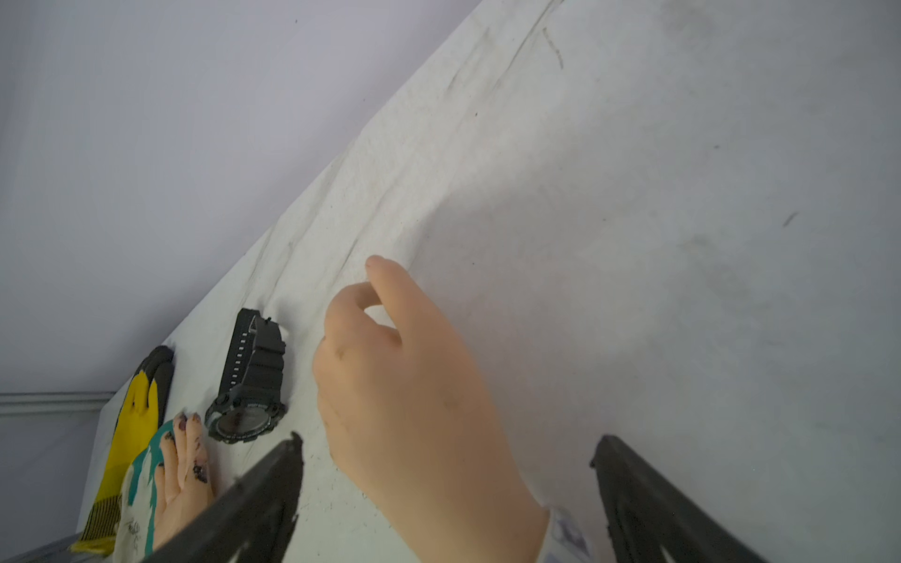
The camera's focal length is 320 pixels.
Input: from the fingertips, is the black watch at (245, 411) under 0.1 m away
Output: No.
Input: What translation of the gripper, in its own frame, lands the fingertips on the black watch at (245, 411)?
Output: Left 0.159 m; down 0.113 m; forward 0.114 m.
